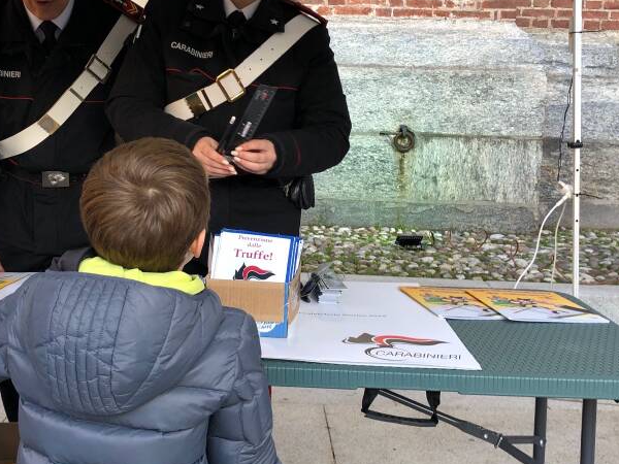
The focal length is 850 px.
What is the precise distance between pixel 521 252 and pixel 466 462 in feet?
10.0

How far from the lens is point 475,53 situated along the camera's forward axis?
6.85m

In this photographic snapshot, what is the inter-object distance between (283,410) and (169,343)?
282cm

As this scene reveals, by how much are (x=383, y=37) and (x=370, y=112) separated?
622mm

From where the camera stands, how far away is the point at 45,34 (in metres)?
2.55

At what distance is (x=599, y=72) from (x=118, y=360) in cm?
684

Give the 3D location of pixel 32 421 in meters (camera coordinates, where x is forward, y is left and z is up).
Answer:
(1.41, 0.47, -0.32)

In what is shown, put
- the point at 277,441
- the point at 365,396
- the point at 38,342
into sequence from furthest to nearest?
1. the point at 277,441
2. the point at 365,396
3. the point at 38,342

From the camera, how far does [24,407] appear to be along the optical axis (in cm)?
144

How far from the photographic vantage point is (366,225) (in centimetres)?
678

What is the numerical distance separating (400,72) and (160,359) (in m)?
5.67

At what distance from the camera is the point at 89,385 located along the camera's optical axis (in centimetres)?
130

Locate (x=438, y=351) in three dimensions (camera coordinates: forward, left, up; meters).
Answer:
(1.83, -0.27, -0.25)

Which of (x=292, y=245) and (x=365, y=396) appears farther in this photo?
(x=365, y=396)

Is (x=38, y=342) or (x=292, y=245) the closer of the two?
(x=38, y=342)

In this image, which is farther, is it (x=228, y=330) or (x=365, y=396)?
(x=365, y=396)

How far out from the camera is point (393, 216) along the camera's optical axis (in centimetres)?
679

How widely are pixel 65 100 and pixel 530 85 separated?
497cm

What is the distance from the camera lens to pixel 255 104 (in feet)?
7.48

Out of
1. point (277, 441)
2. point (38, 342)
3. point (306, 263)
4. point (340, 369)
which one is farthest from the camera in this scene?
point (306, 263)

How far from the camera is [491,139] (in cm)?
677

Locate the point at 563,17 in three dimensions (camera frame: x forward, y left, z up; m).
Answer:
(7.43, -2.15, 1.83)

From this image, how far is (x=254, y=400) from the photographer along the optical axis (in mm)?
1420
